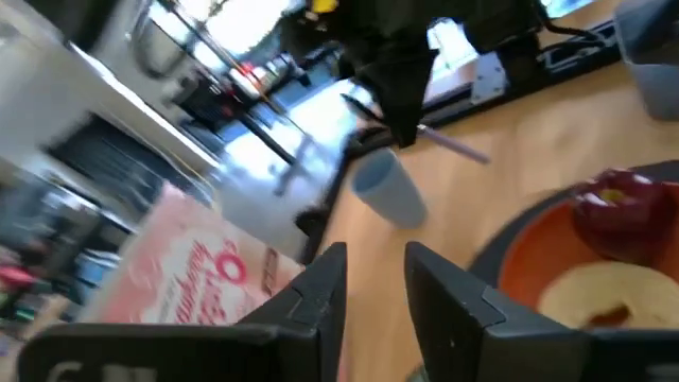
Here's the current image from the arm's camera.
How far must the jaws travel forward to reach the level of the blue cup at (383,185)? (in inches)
Roughly 12.5 in.
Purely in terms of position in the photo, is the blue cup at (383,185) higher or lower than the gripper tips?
The blue cup at (383,185) is higher in the photo.
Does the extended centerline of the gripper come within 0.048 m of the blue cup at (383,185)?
no
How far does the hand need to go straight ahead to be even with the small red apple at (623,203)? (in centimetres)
The small red apple at (623,203): 13.9 cm.
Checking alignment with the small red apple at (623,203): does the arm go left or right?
Right, as far as I can tell.
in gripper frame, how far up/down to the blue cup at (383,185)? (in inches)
The TCP, moving up or down in the gripper's frame to center on the blue cup at (383,185), needs to go 3.3 in down.
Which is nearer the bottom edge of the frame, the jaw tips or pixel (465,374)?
Pixel (465,374) is nearer the bottom of the frame than the jaw tips.
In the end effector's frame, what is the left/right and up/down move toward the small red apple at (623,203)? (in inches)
Move the gripper 7.8 in to the right and 1.4 in down.
